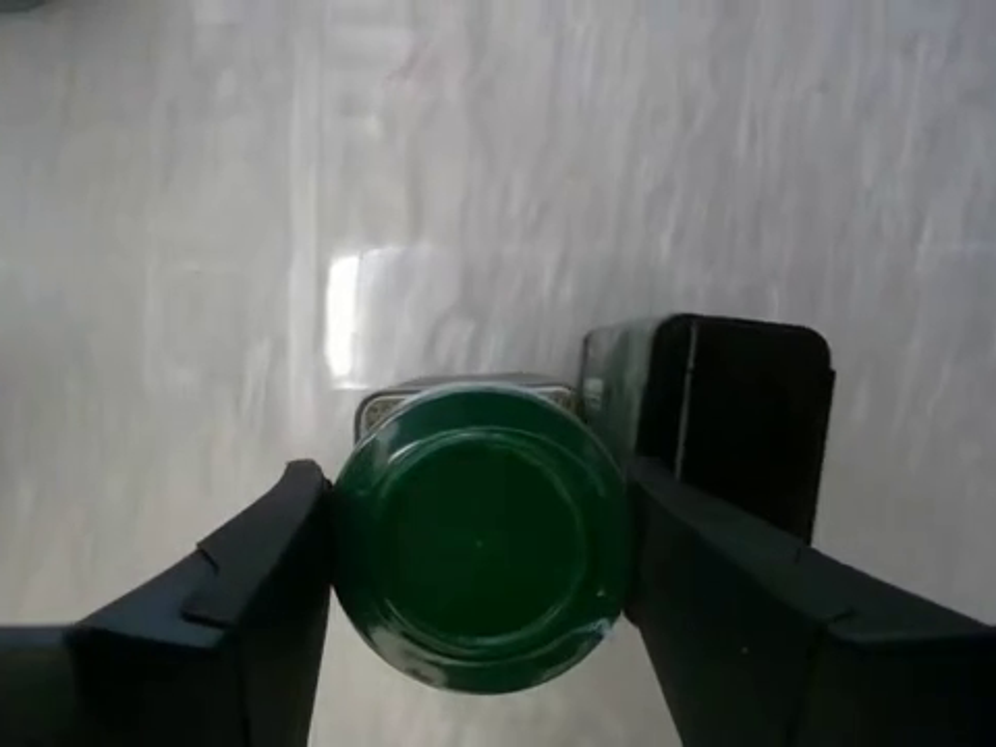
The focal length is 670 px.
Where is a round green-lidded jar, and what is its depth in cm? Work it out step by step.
Location: (482, 548)
Edges: (482, 380), (482, 694)
Span in pixels = 694 - 380 = 314 px
Real span ≈ 4.5 cm
Depth = focal length × real span / span in pixels = 670 × 4.5 / 314 = 9.6 cm
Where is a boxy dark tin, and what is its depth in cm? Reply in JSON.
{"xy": [733, 407], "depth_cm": 11.5}
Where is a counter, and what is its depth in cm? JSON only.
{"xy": [156, 247], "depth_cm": 20.9}
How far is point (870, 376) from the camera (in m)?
0.191
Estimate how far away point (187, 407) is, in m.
0.210
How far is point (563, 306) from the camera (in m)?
0.199
